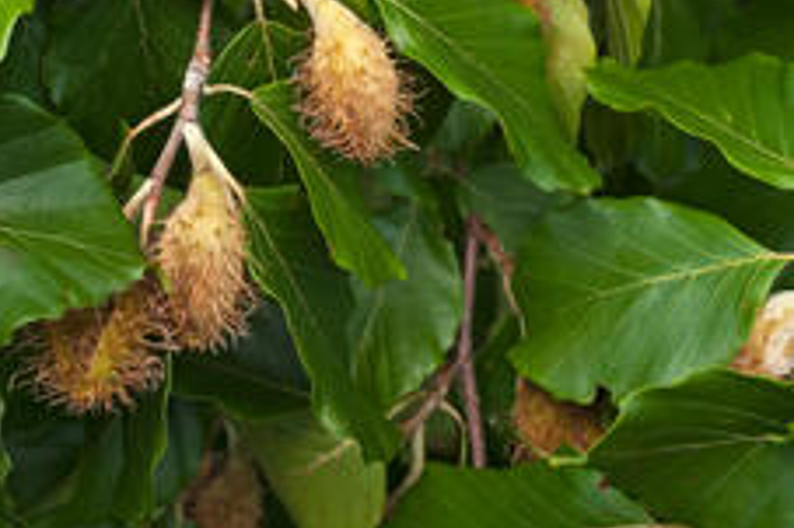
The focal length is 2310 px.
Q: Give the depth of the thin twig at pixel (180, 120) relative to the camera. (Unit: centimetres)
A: 34.4 cm
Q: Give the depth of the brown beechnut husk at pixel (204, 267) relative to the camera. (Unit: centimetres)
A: 33.1 cm
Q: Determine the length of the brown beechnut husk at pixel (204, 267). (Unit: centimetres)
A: 2.6 cm
